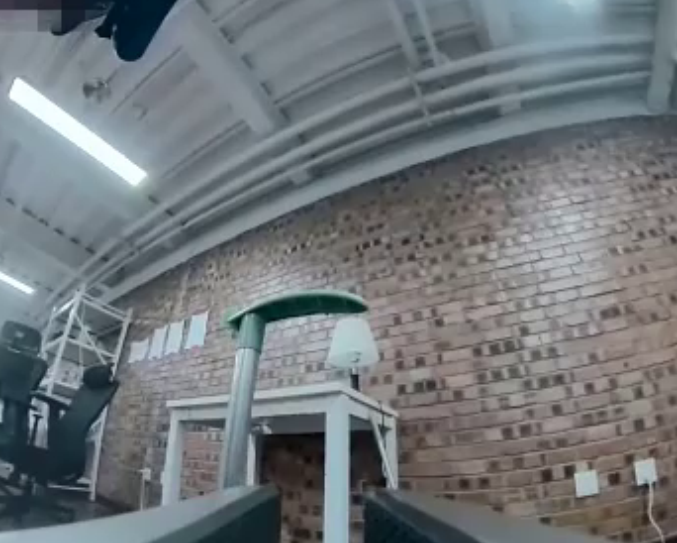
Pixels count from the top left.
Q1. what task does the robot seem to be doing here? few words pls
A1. Unclear, maybe approaching or handling a green-topped pole

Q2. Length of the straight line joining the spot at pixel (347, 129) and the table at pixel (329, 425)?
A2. I get 1.84 m.

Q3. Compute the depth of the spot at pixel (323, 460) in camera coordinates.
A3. Around 1.19 m.

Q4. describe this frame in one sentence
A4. A low, wide-angle indoor view shows a white table with a lamp against a brick wall, a green-topped metal pole in front, black office chairs and a white shelf at left, and pipes along the ceiling.

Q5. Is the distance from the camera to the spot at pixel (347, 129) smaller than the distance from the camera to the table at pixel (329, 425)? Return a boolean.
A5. false

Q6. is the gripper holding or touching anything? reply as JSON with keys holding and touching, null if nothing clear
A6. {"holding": null, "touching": null}

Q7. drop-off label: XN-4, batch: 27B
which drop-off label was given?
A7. XN-4

